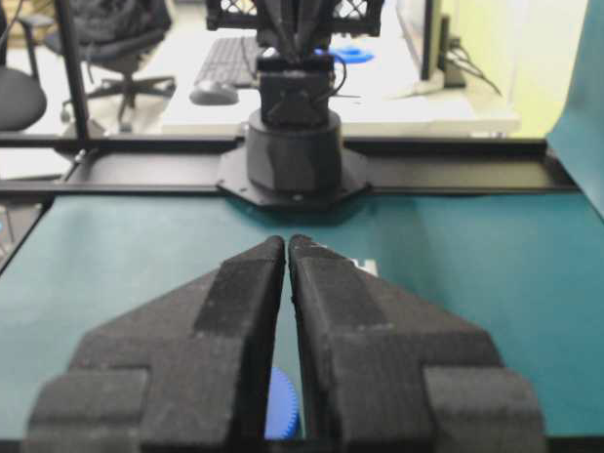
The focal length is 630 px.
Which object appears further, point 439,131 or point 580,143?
point 439,131

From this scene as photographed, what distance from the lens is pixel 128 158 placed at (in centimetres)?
86.6

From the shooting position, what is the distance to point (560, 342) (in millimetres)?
537

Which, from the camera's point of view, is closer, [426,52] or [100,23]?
[426,52]

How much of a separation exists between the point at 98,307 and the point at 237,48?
3.174 ft

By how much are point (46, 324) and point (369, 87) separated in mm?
794

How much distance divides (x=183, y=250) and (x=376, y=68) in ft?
2.493

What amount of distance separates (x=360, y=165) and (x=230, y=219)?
18.6 centimetres

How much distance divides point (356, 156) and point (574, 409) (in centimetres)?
43.6

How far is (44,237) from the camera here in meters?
0.680

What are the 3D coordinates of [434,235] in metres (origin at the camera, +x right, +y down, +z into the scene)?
(0.144, 0.010, 0.689)

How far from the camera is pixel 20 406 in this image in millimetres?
469

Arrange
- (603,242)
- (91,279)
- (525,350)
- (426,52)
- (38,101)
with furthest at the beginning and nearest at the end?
(38,101) → (426,52) → (603,242) → (91,279) → (525,350)

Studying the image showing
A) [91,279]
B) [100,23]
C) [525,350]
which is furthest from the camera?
[100,23]

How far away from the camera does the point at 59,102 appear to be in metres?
3.093

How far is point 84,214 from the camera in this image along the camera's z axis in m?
0.725

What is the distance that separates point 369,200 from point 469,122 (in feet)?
1.226

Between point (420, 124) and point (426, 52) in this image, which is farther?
point (426, 52)

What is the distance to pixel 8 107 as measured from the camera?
1.951 metres

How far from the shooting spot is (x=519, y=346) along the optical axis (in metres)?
0.533

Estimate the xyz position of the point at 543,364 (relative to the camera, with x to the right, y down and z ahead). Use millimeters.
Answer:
(196, 112, 513)

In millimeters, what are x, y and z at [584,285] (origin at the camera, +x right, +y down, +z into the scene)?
(272, 57, 609)

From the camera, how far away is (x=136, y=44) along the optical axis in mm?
2875
